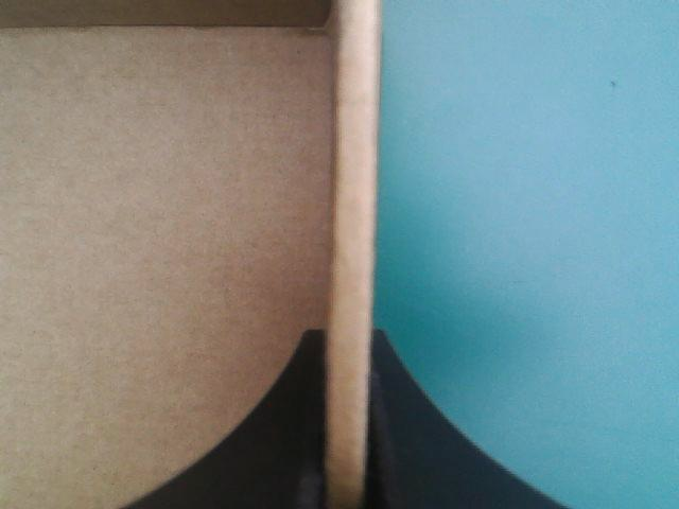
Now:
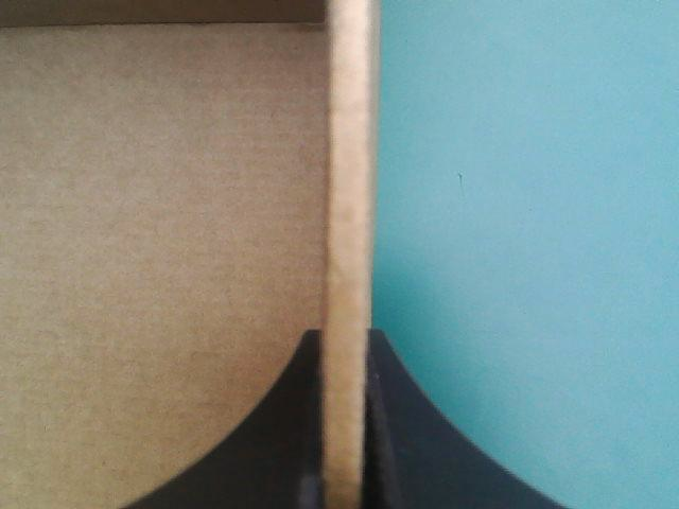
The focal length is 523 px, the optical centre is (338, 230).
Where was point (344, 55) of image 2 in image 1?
moved
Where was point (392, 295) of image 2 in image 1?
[404, 327]
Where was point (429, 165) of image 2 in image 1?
[518, 32]
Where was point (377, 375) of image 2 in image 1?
on the gripper
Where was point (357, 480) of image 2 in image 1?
moved
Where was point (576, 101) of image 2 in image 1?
out of view
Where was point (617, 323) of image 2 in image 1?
out of view
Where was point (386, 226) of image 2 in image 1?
[405, 172]
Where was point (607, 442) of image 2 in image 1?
out of view
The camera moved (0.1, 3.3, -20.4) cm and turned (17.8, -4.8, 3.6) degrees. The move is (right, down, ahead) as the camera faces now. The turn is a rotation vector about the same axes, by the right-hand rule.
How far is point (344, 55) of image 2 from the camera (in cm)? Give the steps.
Match in image 1: it moved, so can't triangulate
Depth ≈ 6.4 cm
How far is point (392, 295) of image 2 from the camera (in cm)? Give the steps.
Match in image 1: (404, 327)
Lens distortion: small
With the camera's turn undone = (404, 327) rotated by (-17.8, 4.8, -3.6) degrees = (472, 508)
Parallax in y = 508 - 295 = 213 px
Pixels from centre = 508 - 230 = 278 px
Depth = (focal length * move down - pixels from centre * move ahead) / parallax = (523 * 3.3 - 278 * (-20.4)) / 213 = (1725.9 - (-5671.2)) / 213 = 7397.1 / 213 = 34.7 cm
